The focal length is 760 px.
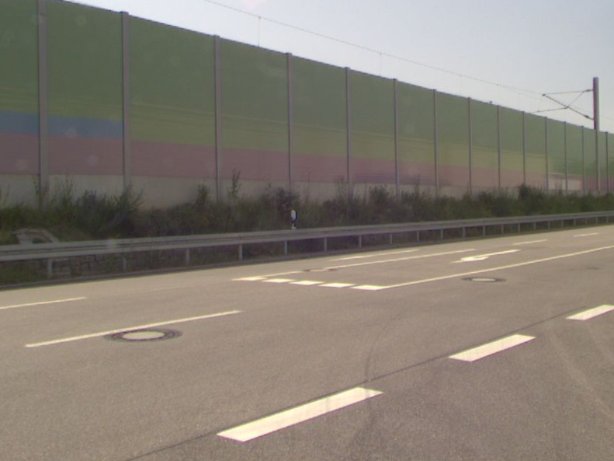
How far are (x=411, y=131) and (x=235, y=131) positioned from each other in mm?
11907

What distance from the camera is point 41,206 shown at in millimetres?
20098

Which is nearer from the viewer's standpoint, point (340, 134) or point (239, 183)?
point (239, 183)

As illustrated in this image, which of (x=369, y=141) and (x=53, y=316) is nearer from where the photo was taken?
(x=53, y=316)

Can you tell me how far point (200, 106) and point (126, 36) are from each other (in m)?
3.42

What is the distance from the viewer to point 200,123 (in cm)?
2472

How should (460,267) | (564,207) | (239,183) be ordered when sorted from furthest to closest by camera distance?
1. (564,207)
2. (239,183)
3. (460,267)

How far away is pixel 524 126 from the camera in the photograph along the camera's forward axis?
45.8 m

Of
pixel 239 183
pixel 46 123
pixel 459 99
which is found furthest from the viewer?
pixel 459 99

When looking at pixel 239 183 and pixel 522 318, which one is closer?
pixel 522 318

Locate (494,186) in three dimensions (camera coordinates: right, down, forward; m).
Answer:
(10.59, -2.40, 42.41)

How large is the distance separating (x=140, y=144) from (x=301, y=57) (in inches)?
336

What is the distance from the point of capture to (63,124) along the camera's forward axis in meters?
20.8

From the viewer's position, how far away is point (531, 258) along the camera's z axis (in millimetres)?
19503

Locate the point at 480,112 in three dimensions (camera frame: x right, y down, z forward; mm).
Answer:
(9453, -6199, 40887)

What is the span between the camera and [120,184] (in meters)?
22.3

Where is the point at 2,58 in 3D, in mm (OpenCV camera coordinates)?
(-7600, -4150, 19380)

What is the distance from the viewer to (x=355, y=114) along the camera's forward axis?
3149 centimetres

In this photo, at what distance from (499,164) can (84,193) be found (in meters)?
27.8

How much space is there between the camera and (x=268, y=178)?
1073 inches

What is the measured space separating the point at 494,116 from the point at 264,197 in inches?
805

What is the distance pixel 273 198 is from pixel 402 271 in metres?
11.5

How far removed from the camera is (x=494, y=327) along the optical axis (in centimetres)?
904
